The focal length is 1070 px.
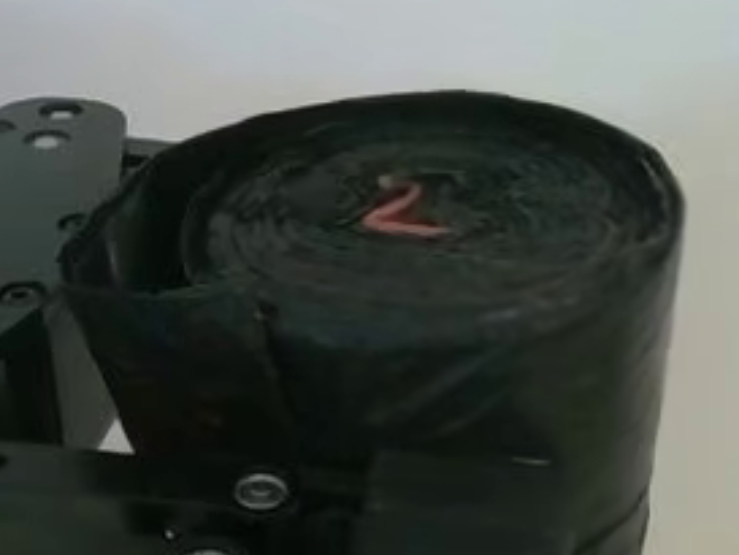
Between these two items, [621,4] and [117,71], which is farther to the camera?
[117,71]

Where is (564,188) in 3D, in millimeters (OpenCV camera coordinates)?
(19, -8, 105)

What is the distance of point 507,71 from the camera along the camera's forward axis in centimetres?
23.9

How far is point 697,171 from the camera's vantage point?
230 mm

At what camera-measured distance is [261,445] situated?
9.7 cm

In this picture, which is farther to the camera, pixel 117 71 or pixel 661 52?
pixel 117 71

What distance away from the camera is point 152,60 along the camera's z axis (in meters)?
0.274

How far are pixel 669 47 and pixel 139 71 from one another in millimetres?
131

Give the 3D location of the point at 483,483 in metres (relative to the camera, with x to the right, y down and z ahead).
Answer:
(0.010, 0.017, 0.088)

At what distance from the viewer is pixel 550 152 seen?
0.363ft

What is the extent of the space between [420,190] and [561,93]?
139mm

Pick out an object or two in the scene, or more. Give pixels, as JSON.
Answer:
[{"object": "garbage bag", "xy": [418, 285]}]

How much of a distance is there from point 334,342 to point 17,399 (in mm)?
32

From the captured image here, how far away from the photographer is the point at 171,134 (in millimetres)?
280

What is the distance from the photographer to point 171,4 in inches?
10.47

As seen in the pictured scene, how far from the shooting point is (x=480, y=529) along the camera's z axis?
0.283 ft
